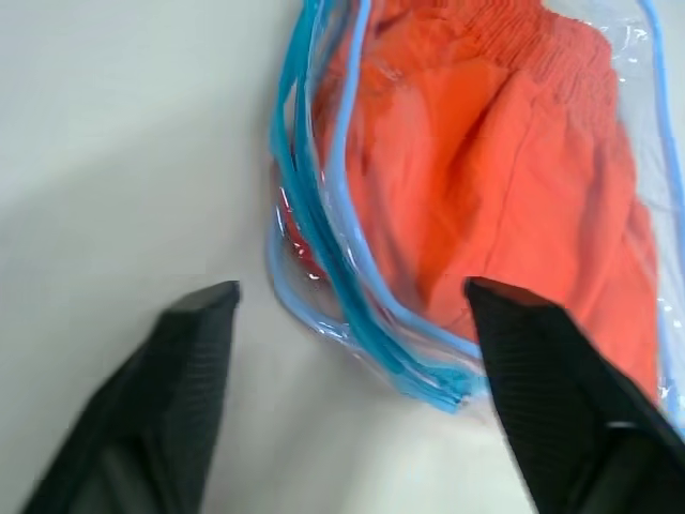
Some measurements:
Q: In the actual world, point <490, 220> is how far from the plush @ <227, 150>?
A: No plush in view, so I can't say.
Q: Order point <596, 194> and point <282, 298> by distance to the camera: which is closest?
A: point <282, 298>
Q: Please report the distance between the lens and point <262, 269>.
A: 13.4cm
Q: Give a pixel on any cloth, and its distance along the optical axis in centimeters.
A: <503, 161>, 15.1cm
